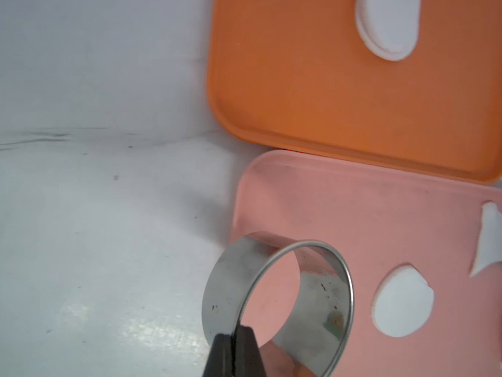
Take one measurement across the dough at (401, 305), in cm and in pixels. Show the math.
Actual size ≈ 6.5 cm
Edges: (382, 331), (423, 277)
Size in the image = √((423 − 382)² + (331 − 277)²) = 68 px
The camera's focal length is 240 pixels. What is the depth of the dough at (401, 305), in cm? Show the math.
Distance from the camera = focal length × actual size / size in the image = 240 × 6.5 / 68 = 22.9 cm
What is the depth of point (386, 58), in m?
0.208
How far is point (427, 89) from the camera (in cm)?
22.3
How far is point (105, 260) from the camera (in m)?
0.171
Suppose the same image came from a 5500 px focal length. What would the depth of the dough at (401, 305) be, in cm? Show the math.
Distance from the camera = focal length × actual size / size in the image = 5500 × 6.5 / 68 = 525.7 cm
